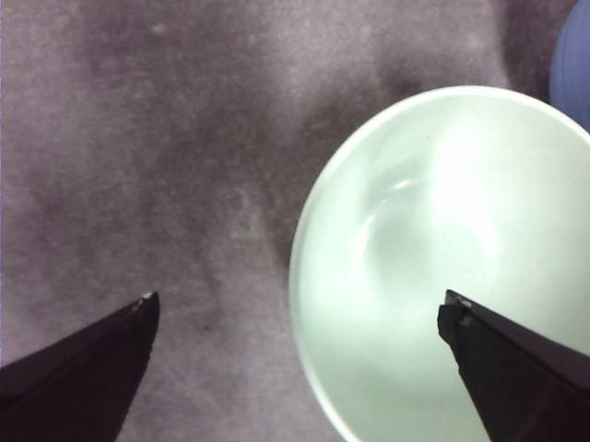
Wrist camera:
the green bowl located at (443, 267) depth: 0.199 meters
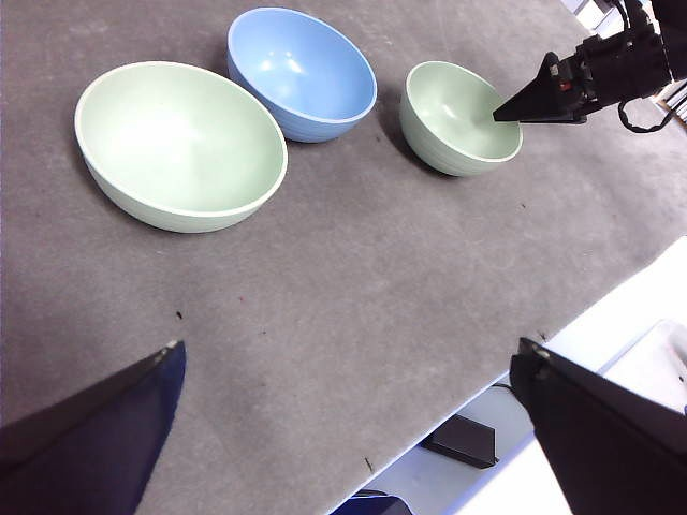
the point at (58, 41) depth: 0.398 meters
